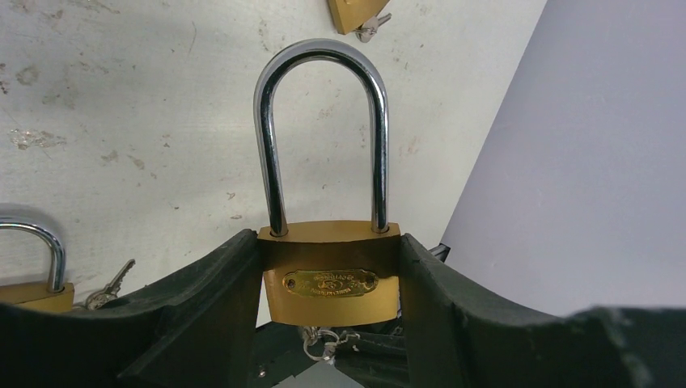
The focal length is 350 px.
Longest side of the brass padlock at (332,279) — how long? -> approx. 0.114 m
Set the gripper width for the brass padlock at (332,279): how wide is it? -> approx. 0.046 m
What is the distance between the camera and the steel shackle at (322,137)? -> approx. 0.332 m
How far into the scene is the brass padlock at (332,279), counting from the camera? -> approx. 0.140 m
